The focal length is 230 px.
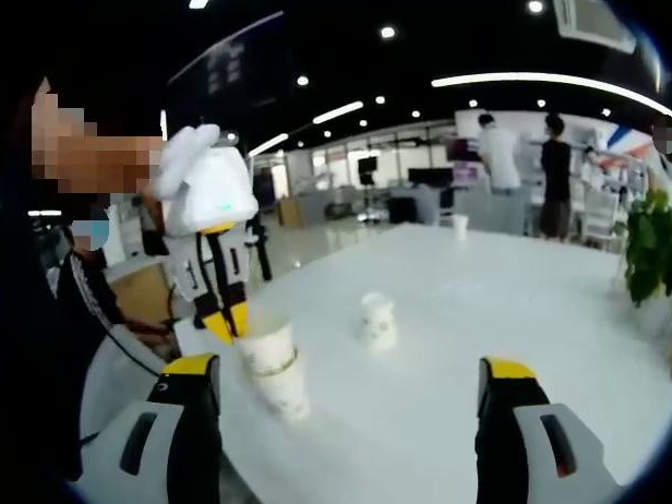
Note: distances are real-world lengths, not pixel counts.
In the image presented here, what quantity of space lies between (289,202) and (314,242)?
1524 millimetres

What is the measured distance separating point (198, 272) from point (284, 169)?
19.285ft

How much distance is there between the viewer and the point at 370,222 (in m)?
4.995

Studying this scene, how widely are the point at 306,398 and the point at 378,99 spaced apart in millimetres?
4435

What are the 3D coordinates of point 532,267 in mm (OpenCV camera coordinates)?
(624, 46, 537)

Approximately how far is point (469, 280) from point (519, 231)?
2.617 feet

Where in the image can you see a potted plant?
[651,249]

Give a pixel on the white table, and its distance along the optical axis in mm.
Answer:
(455,418), 207 mm

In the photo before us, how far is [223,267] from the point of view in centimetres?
20.4

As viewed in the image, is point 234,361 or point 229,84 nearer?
point 234,361

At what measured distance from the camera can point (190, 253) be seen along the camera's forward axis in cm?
17.7

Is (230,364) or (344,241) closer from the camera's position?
(230,364)

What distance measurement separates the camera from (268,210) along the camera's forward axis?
18.371 feet

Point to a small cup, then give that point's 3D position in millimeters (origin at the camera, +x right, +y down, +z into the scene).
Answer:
(459,224), at (537, -124, 901)

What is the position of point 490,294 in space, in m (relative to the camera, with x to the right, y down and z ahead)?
(0.373, 0.100, 0.464)

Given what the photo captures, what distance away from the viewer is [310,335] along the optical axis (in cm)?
43.5

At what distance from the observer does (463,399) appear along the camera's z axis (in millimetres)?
231

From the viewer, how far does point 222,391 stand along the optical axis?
299mm

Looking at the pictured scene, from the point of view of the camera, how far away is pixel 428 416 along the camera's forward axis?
0.223 meters

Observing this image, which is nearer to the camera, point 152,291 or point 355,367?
point 355,367
